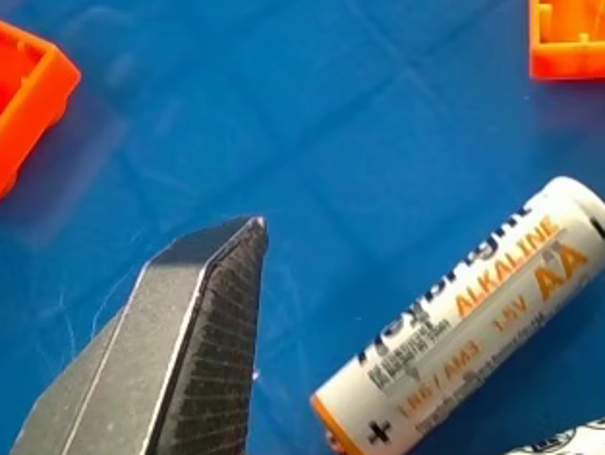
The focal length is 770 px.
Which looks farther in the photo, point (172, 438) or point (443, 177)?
point (443, 177)

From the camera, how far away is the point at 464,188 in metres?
0.128

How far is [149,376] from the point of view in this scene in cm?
6.7

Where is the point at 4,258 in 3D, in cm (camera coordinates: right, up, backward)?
(-5.5, -0.6, -14.4)

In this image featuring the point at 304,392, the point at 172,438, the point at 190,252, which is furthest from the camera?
the point at 304,392

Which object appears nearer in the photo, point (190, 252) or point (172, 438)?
point (172, 438)

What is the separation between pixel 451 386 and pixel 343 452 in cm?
2.0

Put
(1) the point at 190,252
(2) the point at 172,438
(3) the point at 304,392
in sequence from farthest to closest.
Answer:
(3) the point at 304,392
(1) the point at 190,252
(2) the point at 172,438

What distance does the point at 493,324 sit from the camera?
10.8 centimetres

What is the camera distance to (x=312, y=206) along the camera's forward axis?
13.4 centimetres

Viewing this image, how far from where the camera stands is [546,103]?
12.9cm

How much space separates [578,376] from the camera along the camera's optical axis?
0.116 metres

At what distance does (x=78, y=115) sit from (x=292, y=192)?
0.048 metres

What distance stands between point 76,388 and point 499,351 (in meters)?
0.064

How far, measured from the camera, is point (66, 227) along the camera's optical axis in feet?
0.471

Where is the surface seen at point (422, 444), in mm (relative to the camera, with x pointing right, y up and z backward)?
(18, -33, -118)

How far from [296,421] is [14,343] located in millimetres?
53

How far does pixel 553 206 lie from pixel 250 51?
0.222 feet

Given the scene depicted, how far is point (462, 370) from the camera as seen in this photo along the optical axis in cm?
10.9

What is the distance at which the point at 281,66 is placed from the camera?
0.474 feet

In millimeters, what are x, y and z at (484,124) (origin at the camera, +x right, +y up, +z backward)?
(31, 18, -131)

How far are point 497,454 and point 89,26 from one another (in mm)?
114

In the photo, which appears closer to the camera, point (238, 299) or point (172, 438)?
point (172, 438)
